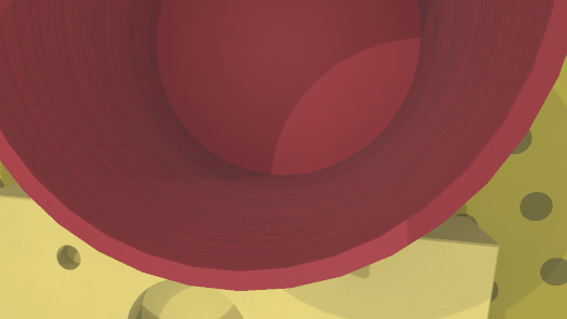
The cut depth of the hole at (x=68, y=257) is 0.6 cm.
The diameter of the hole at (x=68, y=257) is 0.8 cm.
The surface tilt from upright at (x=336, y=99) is 90 deg.
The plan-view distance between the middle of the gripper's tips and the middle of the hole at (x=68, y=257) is 5.0 cm.
